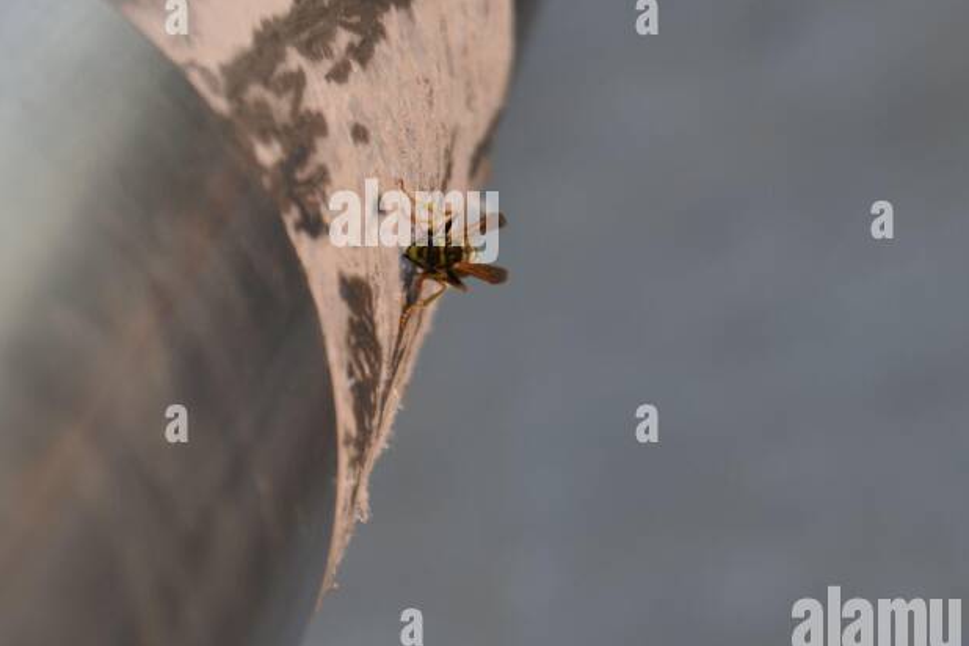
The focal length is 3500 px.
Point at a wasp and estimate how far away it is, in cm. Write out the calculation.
Pixel: (447, 262)
Edges: (400, 315), (504, 212)
Size in the image = √((504 - 400)² + (315 - 212)²) = 146 px
Physical size ≈ 1.3 cm
Depth = focal length × physical size / size in the image = 3500 × 1.3 / 146 = 31.2 cm
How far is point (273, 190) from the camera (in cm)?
28.5
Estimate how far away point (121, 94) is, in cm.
27.0
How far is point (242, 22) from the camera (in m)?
0.286
